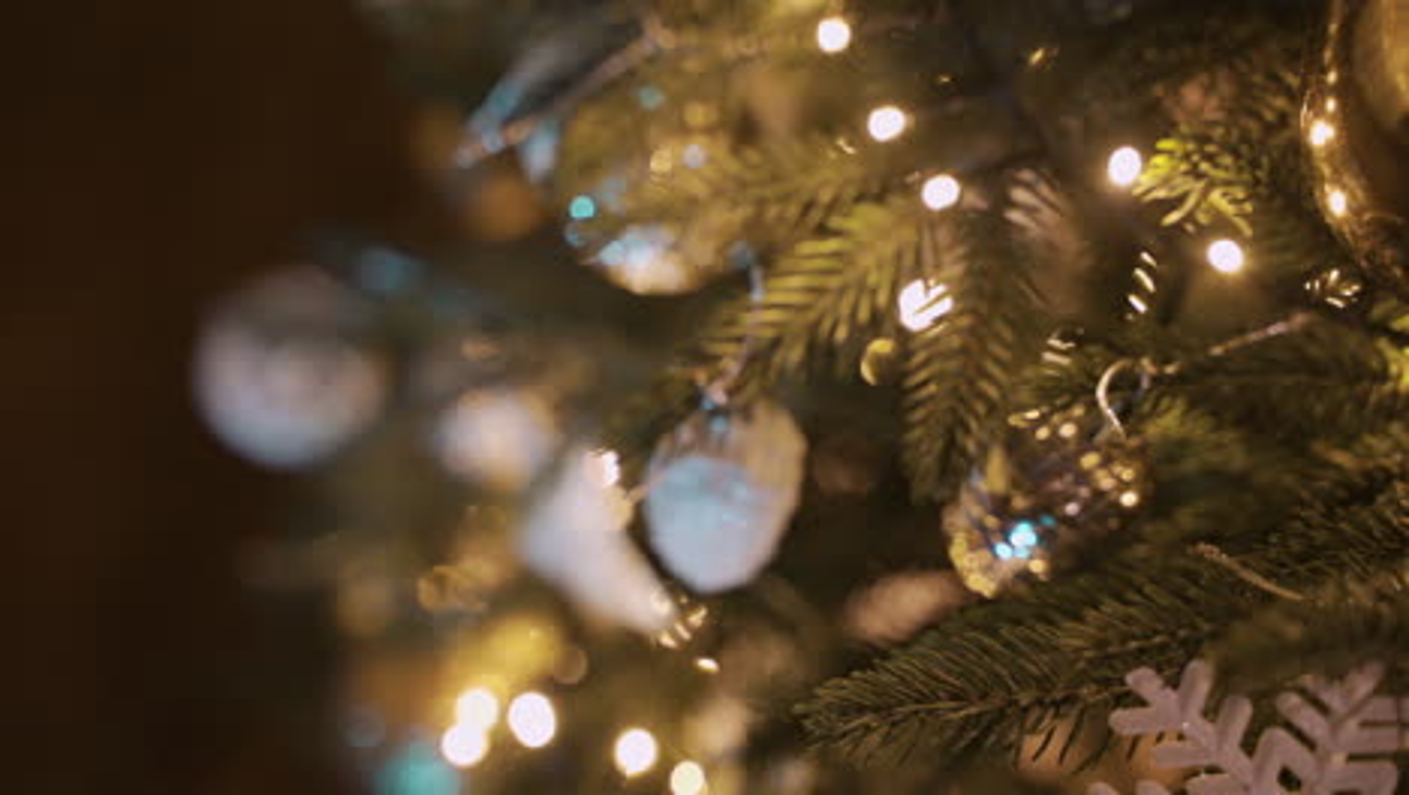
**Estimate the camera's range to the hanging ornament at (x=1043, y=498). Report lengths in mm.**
498 millimeters

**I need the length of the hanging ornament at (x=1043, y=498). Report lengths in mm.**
63 millimeters

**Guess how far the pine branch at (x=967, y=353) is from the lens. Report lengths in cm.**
50.1 centimeters

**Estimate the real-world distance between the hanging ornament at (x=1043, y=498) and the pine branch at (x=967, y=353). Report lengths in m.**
0.049 meters

